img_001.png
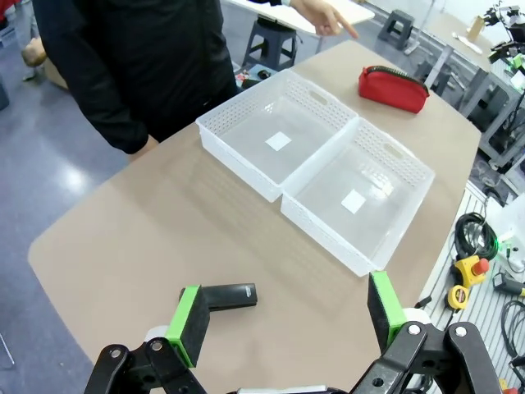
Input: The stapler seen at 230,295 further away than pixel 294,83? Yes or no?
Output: No.
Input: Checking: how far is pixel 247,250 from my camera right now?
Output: 505 mm.
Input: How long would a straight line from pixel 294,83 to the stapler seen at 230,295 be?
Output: 508 mm.
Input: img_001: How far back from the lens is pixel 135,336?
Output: 401 mm.
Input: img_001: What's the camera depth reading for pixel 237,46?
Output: 2317 mm.
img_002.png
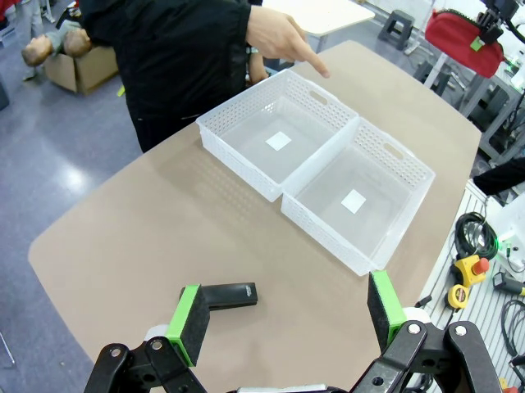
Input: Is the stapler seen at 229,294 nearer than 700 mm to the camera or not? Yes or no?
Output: Yes.
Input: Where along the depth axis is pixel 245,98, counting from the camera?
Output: 616 mm.
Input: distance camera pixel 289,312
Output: 459 mm.
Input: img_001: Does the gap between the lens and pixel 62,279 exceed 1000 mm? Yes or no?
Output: No.
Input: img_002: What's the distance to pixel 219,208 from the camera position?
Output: 539 mm.
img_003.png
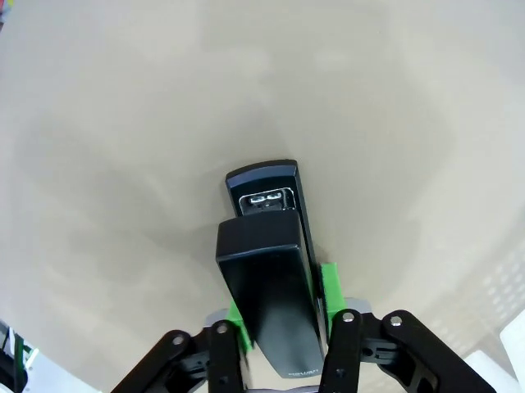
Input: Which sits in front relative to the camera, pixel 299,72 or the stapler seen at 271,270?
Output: The stapler seen at 271,270.
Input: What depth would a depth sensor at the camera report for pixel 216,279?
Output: 164 mm.
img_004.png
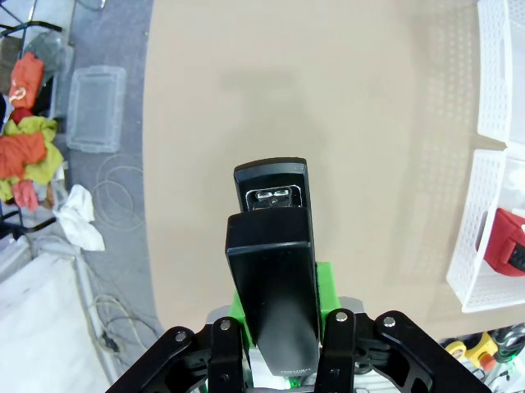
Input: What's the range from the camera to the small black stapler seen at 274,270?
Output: 95 mm.
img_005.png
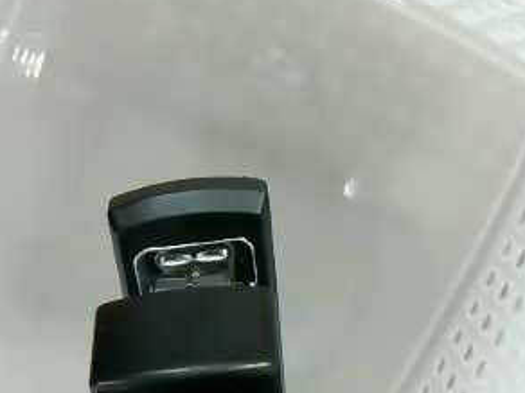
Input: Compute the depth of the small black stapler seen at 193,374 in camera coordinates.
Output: 86 mm.
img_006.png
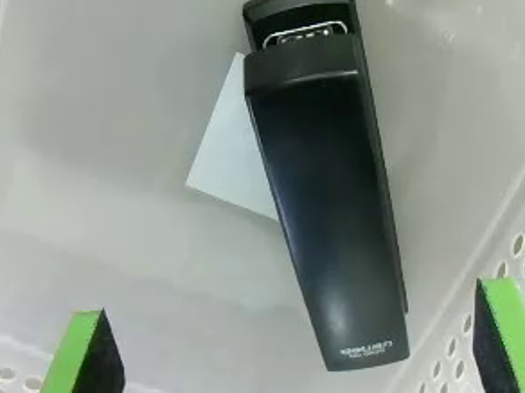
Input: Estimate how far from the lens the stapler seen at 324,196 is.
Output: 163 mm.
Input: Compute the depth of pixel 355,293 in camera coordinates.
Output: 183 mm.
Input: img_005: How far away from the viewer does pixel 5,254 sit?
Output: 226 mm.
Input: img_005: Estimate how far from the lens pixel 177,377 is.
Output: 86 mm.
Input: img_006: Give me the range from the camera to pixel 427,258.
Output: 229 mm.
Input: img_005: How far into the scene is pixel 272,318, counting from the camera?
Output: 93 mm.
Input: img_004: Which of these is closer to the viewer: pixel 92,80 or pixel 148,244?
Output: Pixel 148,244.
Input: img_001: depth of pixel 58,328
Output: 1140 mm.
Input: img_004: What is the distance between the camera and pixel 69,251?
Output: 1411 mm.
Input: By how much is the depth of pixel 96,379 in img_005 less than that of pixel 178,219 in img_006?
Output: 139 mm.
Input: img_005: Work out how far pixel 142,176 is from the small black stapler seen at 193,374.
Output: 143 mm.
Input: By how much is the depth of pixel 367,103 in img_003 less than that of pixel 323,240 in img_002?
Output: 393 mm.
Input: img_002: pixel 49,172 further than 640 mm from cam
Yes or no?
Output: Yes.
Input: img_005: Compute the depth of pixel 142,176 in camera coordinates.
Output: 222 mm.
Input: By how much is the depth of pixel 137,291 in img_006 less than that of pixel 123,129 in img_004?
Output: 1015 mm.
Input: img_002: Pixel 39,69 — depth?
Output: 2063 mm.
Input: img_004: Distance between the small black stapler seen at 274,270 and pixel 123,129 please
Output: 1382 mm.
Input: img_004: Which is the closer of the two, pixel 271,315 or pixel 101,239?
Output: Pixel 271,315.
